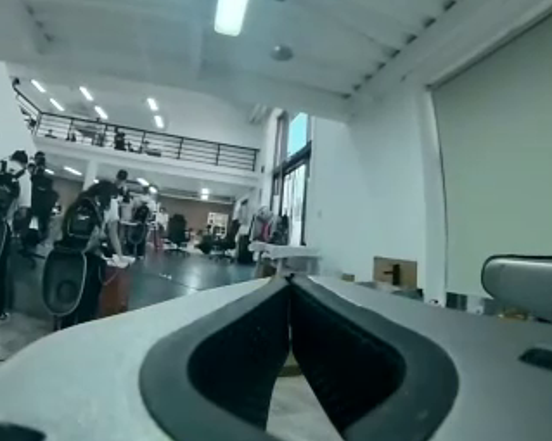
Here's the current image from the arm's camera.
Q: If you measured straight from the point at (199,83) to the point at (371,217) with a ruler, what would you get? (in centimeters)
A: A string stretched from the point at (199,83) to the point at (371,217) would measure 225.3 centimeters.
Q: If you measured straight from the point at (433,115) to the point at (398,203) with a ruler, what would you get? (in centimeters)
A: A string stretched from the point at (433,115) to the point at (398,203) would measure 85.5 centimeters.
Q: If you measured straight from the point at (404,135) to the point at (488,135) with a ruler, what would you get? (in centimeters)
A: A string stretched from the point at (404,135) to the point at (488,135) would measure 73.8 centimeters.
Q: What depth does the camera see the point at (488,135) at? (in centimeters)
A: The point at (488,135) has a depth from the camera of 151.9 centimeters.
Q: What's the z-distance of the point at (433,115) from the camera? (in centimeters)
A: Looking through the camera, the point at (433,115) is about 198.0 centimeters away.
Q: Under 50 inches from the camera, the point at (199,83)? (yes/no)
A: no
